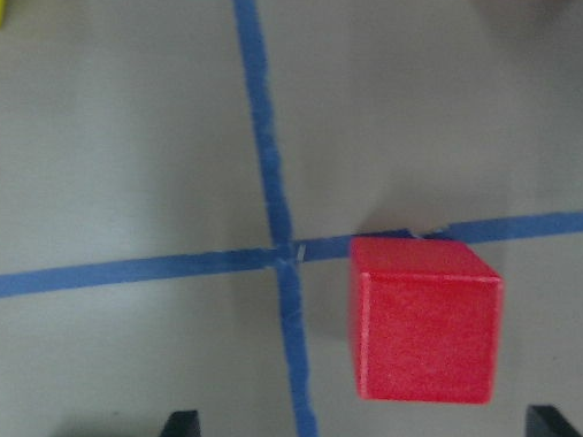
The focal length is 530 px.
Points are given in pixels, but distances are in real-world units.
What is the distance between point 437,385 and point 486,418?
8.4cm

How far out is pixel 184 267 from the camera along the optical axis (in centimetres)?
25.4

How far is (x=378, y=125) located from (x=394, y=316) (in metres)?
0.087

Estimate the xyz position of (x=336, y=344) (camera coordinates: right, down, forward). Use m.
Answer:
(0.022, 0.061, 0.258)

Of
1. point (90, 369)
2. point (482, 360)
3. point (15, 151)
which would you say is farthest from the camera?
point (90, 369)

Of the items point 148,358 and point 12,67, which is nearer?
point 12,67

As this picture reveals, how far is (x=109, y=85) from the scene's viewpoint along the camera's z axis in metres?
0.236

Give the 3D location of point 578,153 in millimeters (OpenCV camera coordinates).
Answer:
(129, -29, 233)

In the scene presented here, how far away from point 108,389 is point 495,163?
21.6cm

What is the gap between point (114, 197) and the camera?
0.249 meters

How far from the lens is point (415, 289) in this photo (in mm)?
194

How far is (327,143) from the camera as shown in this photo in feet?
0.784

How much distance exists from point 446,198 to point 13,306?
0.696 feet

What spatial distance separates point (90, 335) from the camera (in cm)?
26.3

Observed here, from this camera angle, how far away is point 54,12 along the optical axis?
0.229 metres

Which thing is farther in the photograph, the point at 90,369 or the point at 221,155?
the point at 90,369

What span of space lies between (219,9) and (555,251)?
0.608 ft

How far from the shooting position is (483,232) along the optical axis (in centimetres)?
24.3

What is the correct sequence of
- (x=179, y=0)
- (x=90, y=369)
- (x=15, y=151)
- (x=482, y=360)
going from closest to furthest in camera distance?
(x=482, y=360) < (x=179, y=0) < (x=15, y=151) < (x=90, y=369)

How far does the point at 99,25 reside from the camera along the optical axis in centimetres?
22.9

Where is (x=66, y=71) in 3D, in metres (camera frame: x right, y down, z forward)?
(-0.097, -0.063, 0.236)

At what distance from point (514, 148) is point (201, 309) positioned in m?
0.163

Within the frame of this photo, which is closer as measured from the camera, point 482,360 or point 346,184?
point 482,360
